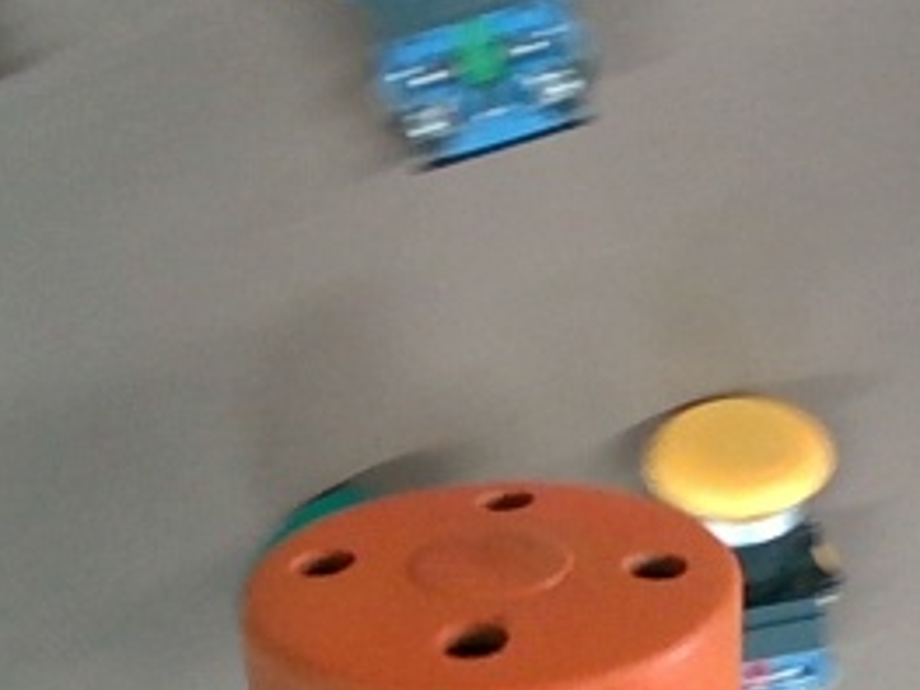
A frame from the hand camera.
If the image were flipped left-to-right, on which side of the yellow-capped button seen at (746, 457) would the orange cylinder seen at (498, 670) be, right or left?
right
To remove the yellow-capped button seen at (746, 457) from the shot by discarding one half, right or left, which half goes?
right
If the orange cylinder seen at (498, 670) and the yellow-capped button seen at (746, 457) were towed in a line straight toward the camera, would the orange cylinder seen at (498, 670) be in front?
yes
